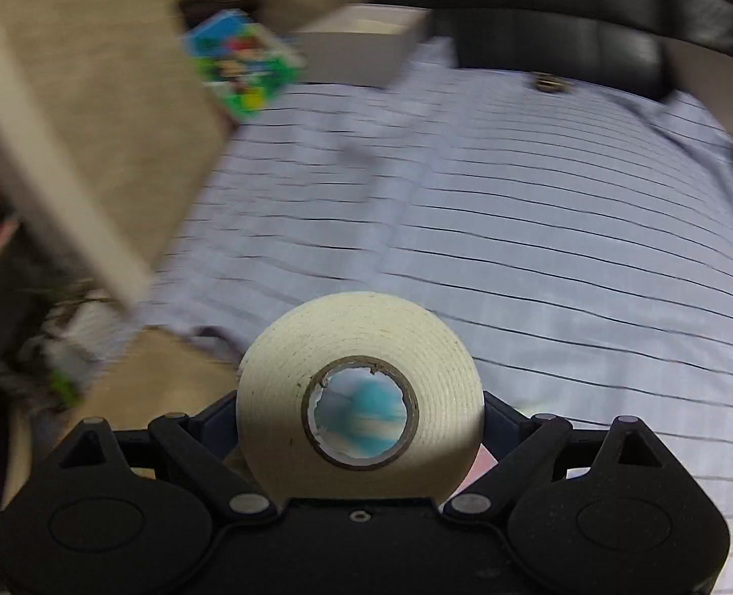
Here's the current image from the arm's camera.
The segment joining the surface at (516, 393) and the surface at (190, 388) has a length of 33.1cm.
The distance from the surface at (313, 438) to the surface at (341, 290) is 30.3cm.
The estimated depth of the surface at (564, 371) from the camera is 33.4cm.
